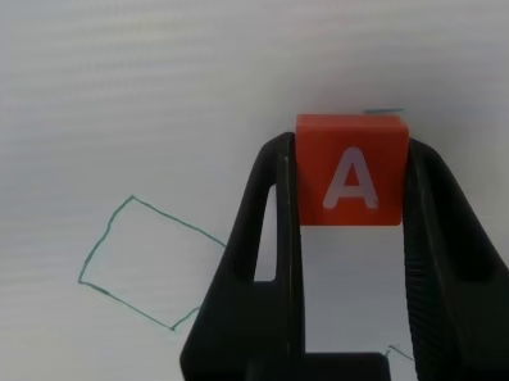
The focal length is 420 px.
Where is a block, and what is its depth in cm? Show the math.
Pixel: (350, 146)
Endpoints: (352, 114), (352, 225)
Span in the image = 225 - 114 = 111 px
Real span: about 3.1 cm
Distance = focal length * real span / span in the image = 420 * 3.1 / 111 = 11.7 cm
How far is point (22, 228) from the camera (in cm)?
13.1
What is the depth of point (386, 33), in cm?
11.5
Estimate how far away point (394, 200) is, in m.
0.114
